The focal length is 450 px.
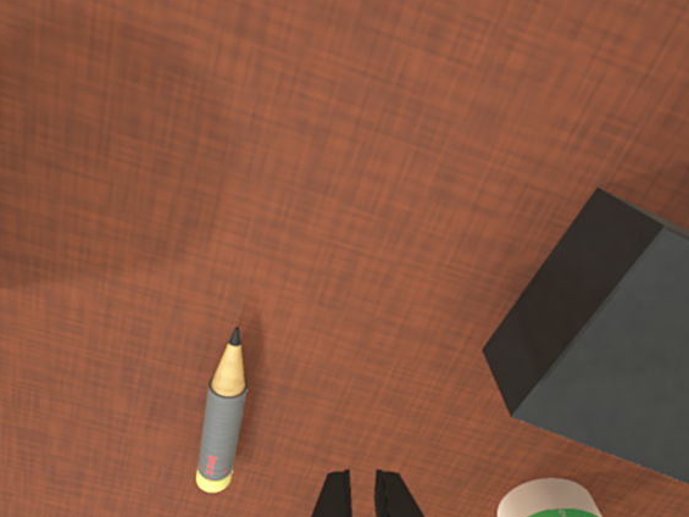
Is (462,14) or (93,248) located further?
(93,248)

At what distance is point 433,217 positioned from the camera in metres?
0.16

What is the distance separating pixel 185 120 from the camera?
148 mm

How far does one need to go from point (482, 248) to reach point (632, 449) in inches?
3.30

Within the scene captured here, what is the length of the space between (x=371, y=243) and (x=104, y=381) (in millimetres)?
133

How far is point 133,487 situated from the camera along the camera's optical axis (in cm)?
22.5

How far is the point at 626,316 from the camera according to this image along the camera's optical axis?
135 mm

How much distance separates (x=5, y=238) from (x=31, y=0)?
0.09 m

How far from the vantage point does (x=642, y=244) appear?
128 mm

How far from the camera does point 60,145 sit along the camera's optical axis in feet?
0.50

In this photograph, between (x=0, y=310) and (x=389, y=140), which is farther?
(x=0, y=310)

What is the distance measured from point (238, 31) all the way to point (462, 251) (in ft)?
0.35

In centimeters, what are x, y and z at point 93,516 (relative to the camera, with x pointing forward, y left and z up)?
(23.5, 13.1, -13.4)

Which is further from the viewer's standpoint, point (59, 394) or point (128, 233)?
point (59, 394)

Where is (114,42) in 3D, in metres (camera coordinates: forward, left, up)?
(0.138, 0.072, 0.068)

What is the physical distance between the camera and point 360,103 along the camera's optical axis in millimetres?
146

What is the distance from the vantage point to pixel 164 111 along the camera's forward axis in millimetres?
147
